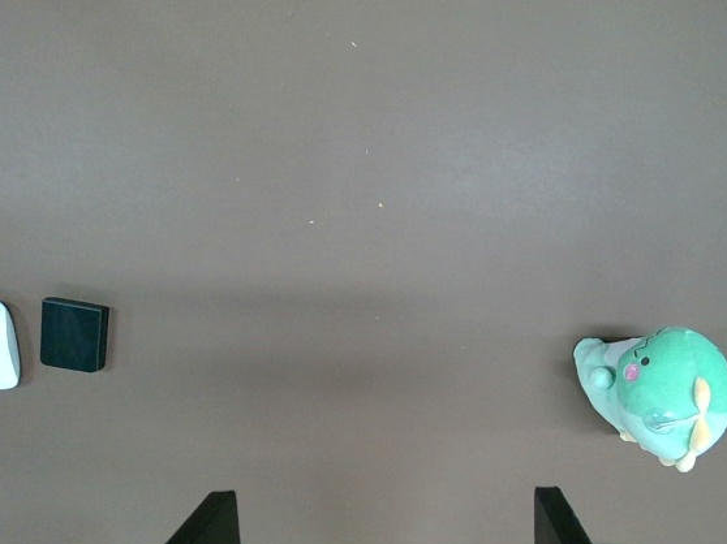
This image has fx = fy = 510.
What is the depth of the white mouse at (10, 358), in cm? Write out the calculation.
Real span ~ 9.0 cm
Opposite edges: (10, 316), (10, 388)
Apparent span = 388 - 316 = 72 px
Distance = focal length * real span / apparent span = 510 * 9.0 / 72 = 63.8 cm
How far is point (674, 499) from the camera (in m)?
0.65
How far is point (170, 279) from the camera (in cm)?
60.9
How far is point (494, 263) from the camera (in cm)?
59.9
